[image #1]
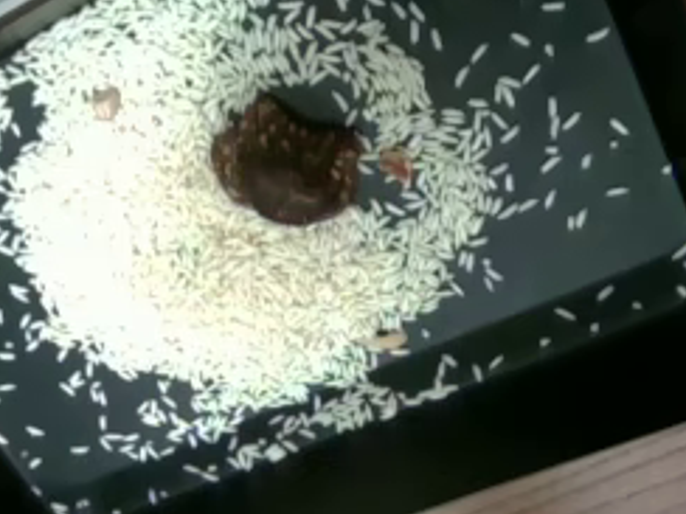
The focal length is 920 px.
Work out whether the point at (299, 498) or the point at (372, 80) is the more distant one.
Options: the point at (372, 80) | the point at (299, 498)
the point at (299, 498)
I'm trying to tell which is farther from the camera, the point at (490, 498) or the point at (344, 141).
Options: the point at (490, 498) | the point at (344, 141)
the point at (490, 498)
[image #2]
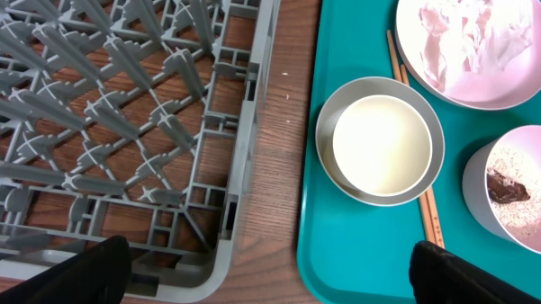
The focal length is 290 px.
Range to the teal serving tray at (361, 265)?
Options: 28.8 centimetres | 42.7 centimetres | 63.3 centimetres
28.8 centimetres
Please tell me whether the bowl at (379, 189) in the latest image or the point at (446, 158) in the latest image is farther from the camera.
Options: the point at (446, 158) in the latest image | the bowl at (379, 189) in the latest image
the point at (446, 158) in the latest image
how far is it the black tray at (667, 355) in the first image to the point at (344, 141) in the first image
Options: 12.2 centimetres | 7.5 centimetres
12.2 centimetres
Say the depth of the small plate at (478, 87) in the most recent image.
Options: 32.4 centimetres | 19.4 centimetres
32.4 centimetres
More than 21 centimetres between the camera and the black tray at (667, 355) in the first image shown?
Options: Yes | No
Yes
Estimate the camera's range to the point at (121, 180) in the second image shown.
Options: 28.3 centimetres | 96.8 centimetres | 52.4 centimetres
28.3 centimetres
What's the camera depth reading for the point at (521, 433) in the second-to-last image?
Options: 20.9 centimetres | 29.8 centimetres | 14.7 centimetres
29.8 centimetres
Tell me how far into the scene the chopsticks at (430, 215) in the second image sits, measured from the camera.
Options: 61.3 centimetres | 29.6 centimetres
29.6 centimetres
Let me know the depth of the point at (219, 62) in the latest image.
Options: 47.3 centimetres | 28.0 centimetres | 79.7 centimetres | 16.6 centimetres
28.0 centimetres
